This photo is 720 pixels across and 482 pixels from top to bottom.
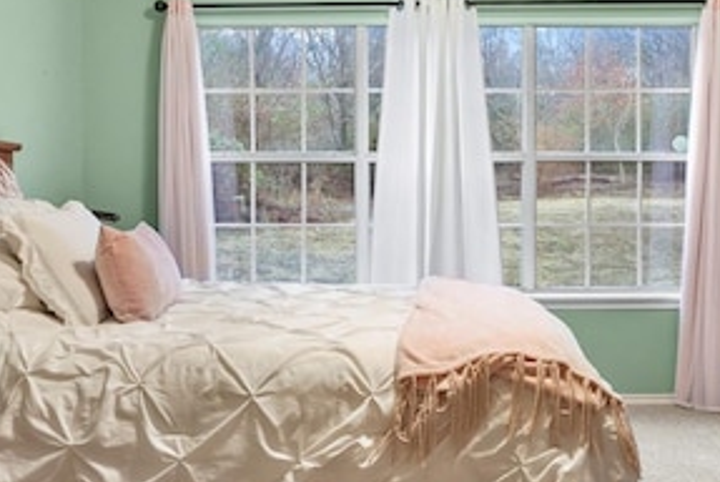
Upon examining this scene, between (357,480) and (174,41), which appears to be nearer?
(357,480)

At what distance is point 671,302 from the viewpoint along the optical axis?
3.59 m

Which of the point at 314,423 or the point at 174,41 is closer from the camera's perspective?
the point at 314,423

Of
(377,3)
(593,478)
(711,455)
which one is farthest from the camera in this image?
(377,3)

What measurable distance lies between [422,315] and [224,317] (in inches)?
23.2

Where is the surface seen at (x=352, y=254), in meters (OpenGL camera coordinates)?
(-0.03, -0.07, -3.78)

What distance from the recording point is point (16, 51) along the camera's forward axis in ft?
10.0

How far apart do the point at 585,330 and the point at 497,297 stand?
5.46ft

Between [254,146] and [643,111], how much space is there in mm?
2161

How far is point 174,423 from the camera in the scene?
1543 mm

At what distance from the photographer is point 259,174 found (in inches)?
149

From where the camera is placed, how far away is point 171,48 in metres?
3.52

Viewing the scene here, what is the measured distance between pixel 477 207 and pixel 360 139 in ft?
2.47

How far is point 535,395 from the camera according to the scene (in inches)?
57.8

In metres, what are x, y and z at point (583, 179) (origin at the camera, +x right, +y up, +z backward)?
(1.25, 0.35, -3.73)

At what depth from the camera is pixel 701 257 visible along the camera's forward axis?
3.46 meters

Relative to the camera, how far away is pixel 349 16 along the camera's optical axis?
3559 millimetres

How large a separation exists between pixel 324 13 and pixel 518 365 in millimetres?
2591

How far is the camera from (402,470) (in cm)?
150

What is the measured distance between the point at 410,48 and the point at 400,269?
1.14m

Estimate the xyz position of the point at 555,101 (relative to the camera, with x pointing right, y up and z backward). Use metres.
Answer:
(1.09, 0.77, -3.70)

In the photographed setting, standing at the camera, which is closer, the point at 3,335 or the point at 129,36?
the point at 3,335

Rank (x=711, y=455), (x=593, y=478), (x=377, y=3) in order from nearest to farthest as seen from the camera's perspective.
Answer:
(x=593, y=478), (x=711, y=455), (x=377, y=3)
